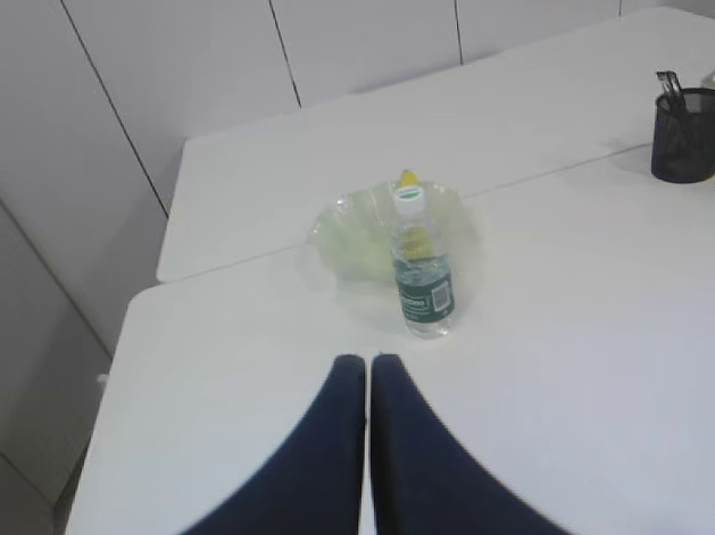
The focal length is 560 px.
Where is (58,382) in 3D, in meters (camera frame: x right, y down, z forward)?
(-0.727, 0.278, 1.381)

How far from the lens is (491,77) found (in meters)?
1.208

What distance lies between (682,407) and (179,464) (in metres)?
0.471

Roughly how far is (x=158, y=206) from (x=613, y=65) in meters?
1.064

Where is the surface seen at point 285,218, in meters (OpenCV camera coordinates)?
(-0.118, -0.080, 0.913)

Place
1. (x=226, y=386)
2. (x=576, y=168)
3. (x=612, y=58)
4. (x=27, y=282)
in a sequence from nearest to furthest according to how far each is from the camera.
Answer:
(x=226, y=386) → (x=576, y=168) → (x=612, y=58) → (x=27, y=282)

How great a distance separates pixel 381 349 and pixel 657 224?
15.00 inches

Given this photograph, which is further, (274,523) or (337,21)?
(337,21)

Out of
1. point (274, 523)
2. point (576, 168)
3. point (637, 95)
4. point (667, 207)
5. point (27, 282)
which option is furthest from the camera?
point (27, 282)

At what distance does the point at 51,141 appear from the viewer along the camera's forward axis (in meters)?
1.233

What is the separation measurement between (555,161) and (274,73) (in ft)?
2.276

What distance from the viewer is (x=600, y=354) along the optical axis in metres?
0.558

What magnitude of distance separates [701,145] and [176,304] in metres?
0.729

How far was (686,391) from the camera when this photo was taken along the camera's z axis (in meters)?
0.508

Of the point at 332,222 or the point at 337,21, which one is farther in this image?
the point at 337,21

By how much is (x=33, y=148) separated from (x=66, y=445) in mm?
713

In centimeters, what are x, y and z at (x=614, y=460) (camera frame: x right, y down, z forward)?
(21.2, 15.9, 47.2)

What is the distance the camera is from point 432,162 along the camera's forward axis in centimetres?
95.7

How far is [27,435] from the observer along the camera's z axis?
127.2cm

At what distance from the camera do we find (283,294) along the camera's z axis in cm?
75.0

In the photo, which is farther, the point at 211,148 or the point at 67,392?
the point at 67,392

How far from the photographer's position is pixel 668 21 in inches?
49.27

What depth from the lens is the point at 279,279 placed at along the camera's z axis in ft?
2.552
